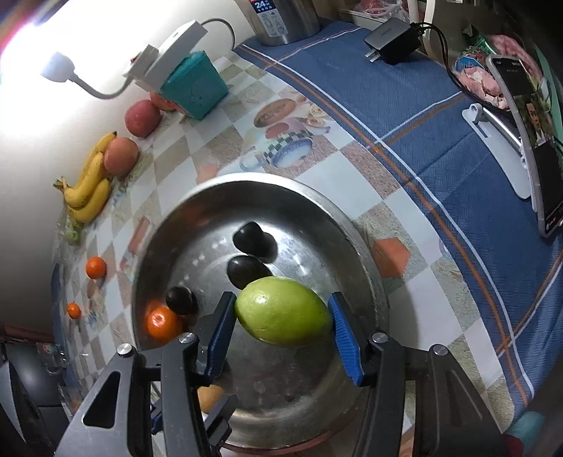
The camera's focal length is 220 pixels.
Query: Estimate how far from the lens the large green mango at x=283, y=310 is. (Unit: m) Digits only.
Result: 0.10
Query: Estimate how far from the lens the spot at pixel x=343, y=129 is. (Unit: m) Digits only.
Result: 0.18
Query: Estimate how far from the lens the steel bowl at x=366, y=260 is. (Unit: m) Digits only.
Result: 0.12
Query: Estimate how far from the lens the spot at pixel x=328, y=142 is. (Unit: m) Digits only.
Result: 0.18
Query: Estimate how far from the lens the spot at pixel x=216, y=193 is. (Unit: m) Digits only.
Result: 0.18
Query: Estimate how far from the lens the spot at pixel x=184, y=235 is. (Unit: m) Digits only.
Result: 0.20
